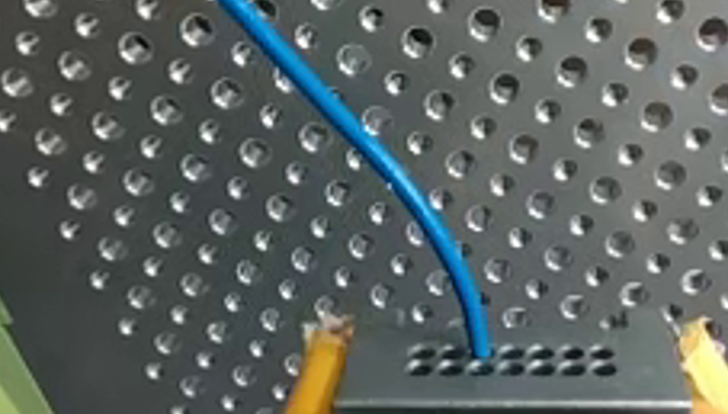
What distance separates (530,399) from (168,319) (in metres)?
0.26

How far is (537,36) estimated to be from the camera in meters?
0.27

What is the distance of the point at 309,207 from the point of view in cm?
31.0

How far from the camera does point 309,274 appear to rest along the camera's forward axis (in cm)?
32.4

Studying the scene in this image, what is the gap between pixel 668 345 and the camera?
0.11 m

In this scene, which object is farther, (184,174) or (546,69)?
(184,174)

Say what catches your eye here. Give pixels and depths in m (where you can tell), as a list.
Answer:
- blue cable (290, 72)
- black perforated connector (514, 383): 0.106 m

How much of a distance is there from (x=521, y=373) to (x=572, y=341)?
10 mm

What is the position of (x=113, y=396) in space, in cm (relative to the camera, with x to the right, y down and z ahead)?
(-9.0, 6.9, 36.6)

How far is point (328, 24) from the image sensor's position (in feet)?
0.92

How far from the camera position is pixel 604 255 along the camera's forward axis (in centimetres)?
30.0

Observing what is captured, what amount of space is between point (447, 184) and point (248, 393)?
0.12 metres

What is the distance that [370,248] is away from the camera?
31.5 cm

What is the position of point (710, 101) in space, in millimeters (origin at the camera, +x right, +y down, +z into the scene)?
(99, -31, 269)

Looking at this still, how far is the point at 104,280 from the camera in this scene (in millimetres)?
342

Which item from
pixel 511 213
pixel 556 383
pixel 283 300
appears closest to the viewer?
pixel 556 383

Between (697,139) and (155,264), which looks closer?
(697,139)

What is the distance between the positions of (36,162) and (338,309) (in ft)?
0.34
